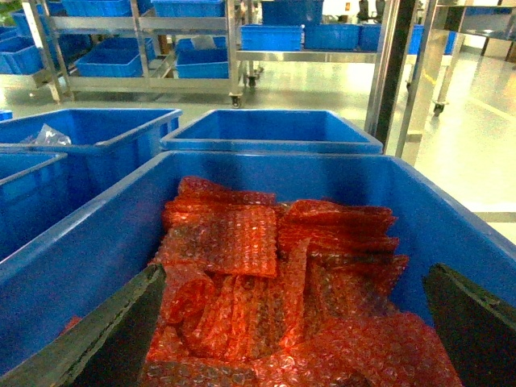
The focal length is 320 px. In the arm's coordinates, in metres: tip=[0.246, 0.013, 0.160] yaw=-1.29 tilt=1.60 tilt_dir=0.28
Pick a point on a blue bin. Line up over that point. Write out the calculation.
Blue bin: at (72, 249)
Spot straight below the gripper: below the picture
Gap right in the picture ≈ -0.160 m
Gap up in the picture ≈ 0.120 m
Picture right, in the arm's axes = (cos(yaw), sin(yaw)) = (cos(-1.29), sin(-1.29)) = (0.277, -0.961)
Picture up, in the arm's axes = (-sin(yaw), cos(yaw)) = (0.961, 0.277)
Move = gap right * picture right + gap up * picture up = -0.160 * (0.277, -0.961) + 0.120 * (0.961, 0.277) = (0.071, 0.187) m
Goal = tip + move = (0.246, 0.013) + (0.071, 0.187) = (0.317, 0.200) m
Distance to move = sqrt(0.071^2 + 0.187^2) = 0.200 m
Lined up to begin with (within 0.02 m)? 0.200 >= 0.02, so no
